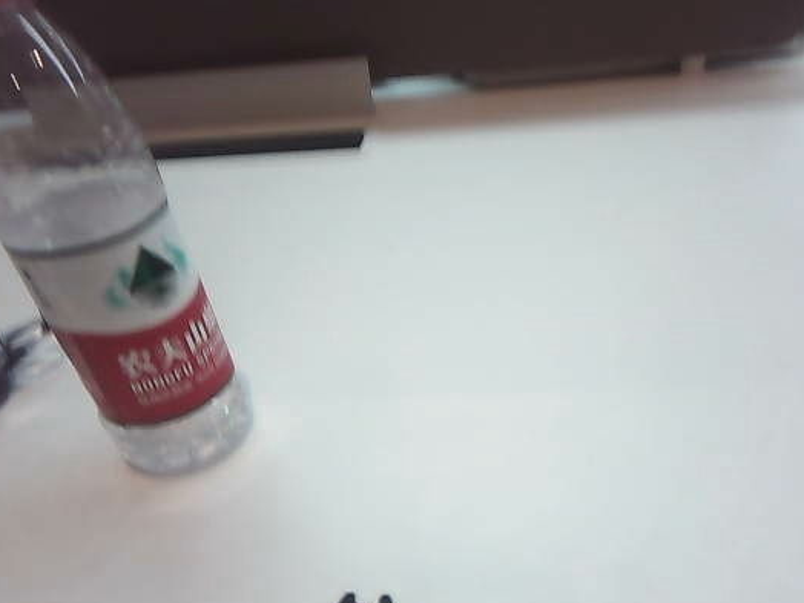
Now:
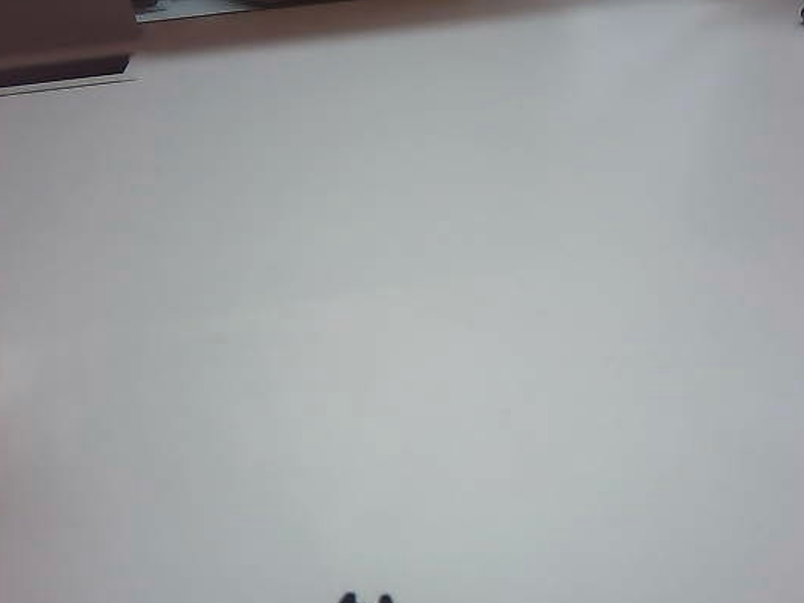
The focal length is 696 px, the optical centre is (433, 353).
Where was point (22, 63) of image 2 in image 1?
[273, 132]
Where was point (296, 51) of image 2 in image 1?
[514, 135]
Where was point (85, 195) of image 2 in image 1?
[327, 266]
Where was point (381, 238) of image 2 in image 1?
[595, 337]
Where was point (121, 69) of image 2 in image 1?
[358, 144]
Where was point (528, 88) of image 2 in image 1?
[748, 188]
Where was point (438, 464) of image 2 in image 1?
[653, 585]
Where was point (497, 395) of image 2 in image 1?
[715, 521]
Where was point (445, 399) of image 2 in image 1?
[660, 517]
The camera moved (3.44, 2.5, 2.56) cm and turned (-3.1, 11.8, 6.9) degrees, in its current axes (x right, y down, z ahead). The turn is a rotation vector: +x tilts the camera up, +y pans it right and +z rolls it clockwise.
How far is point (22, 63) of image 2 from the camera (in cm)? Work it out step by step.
Match in image 1: (273, 132)
Lens distortion: small
Corrected for the turn = (273, 132) rotated by (3.1, -11.8, -6.9) degrees = (76, 103)
Shift in x = 76 - 22 = 54 px
Pixels from centre = 76 - 433 = -357 px
Depth = (focal length · move right - pixels from centre · move ahead) / shift = (696 · 3.44 - (-357) · 2.56) / 54 = (2394.24 - (-913.92)) / 54 = 3308.16 / 54 = 61.3 cm
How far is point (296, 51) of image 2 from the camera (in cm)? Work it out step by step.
Match in image 1: (514, 135)
Lens distortion: small
Corrected for the turn = (514, 135) rotated by (3.1, -11.8, -6.9) degrees = (341, 93)
Shift in x = 341 - 296 = 45 px
Pixels from centre = 341 - 433 = -92 px
Depth = (focal length · move right - pixels from centre · move ahead) / shift = (696 · 3.44 - (-92) · 2.56) / 45 = (2394.24 - (-235.52)) / 45 = 2629.76 / 45 = 58.4 cm
